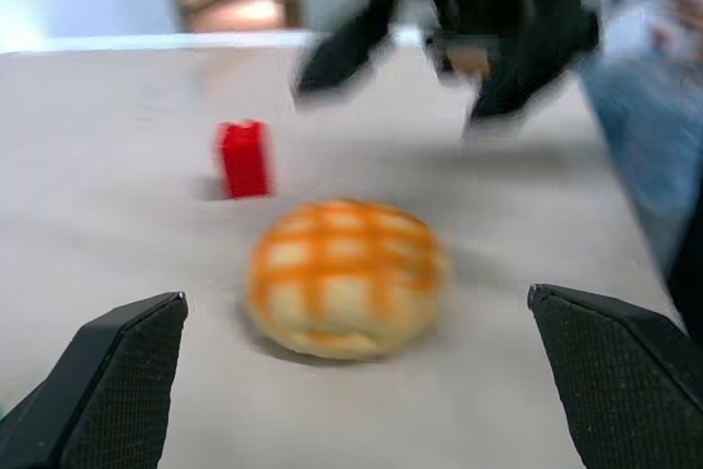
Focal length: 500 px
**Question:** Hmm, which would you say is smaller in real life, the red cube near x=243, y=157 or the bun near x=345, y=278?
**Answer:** red cube

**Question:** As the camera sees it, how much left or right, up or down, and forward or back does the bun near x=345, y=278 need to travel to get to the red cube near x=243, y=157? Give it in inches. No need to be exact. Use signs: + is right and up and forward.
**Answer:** [-2, +3, +4]

